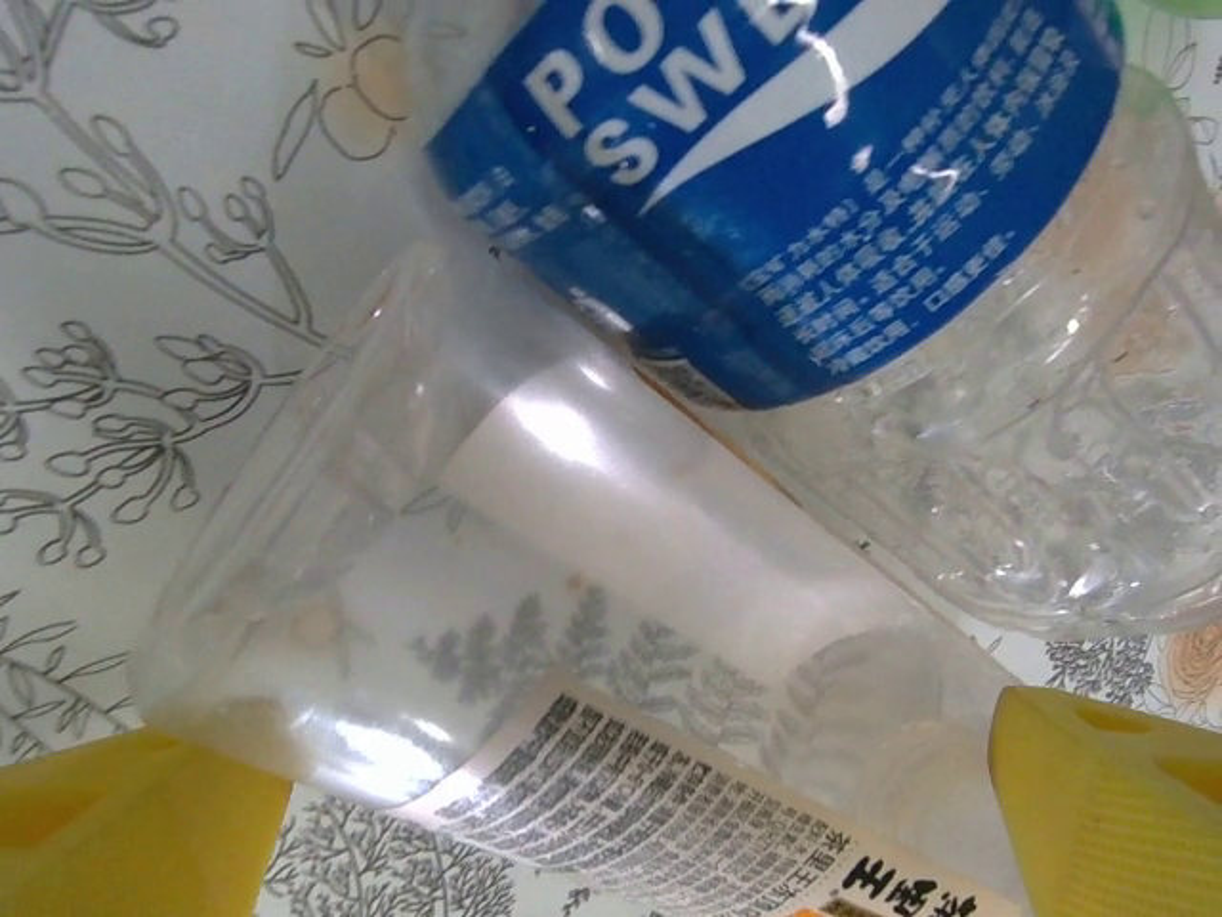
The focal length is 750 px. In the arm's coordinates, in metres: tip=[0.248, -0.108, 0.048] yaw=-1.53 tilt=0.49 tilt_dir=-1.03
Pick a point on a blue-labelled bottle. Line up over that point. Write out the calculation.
Blue-labelled bottle: at (802, 172)
Spot straight below the gripper: (537, 619)
Gap right in the image ≈ 0.007 m
Gap up in the image ≈ 0.064 m
Image right, in the arm's axes = (cos(yaw), sin(yaw)) = (cos(-1.53), sin(-1.53)) = (0.041, -0.999)
Image up, in the arm's axes = (-sin(yaw), cos(yaw)) = (0.999, 0.041)
Move = gap right × image right + gap up × image up = 0.007 × (0.041, -0.999) + 0.064 × (0.999, 0.041) = (0.064, -0.004) m
Goal = tip + move = (0.248, -0.108) + (0.064, -0.004) = (0.312, -0.112) m
Length of the move = √(0.064² + (-0.004)²) = 0.064 m
Lined up before the move (within 0.02 m)? 0.064 ≥ 0.02, so no
